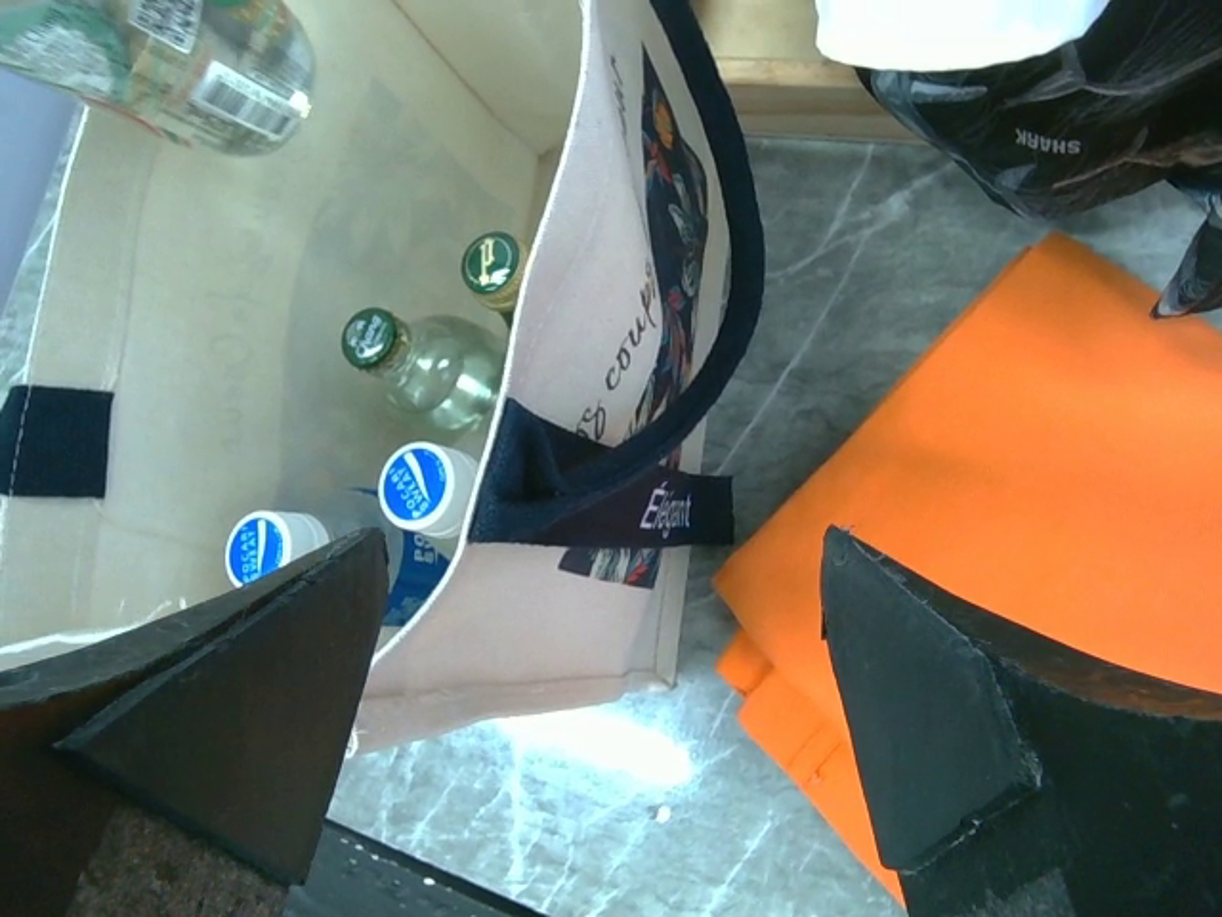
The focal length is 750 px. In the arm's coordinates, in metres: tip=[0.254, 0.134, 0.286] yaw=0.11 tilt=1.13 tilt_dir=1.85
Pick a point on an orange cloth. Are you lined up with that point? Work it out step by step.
Orange cloth: pixel (993, 497)
Where the gripper would land, going straight down: (780, 595)
Offset right in the image ~ 0.099 m
Offset up in the image ~ 0.043 m
Image right, in the arm's axes = (cos(yaw), sin(yaw)) = (cos(0.11), sin(0.11)) = (0.994, 0.110)
Image up, in the arm's axes = (-sin(yaw), cos(yaw)) = (-0.110, 0.994)
Move = offset right * image right + offset up * image up = 0.099 * (0.994, 0.110) + 0.043 * (-0.110, 0.994) = (0.094, 0.054) m
Goal = tip + move = (0.254, 0.134) + (0.094, 0.054) = (0.348, 0.188) m
Length of the move = sqrt(0.094**2 + 0.054**2) = 0.108 m
Lined up (within 0.02 m)? 0.108 >= 0.02, so no
